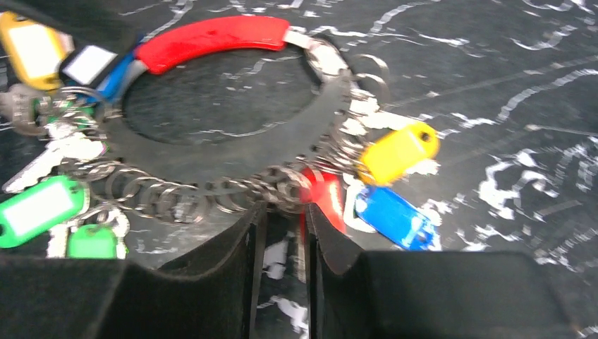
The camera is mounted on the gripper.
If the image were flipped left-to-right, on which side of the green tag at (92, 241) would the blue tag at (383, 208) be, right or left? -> Left
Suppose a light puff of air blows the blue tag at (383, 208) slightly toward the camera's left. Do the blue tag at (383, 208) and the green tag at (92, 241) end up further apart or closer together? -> Closer together
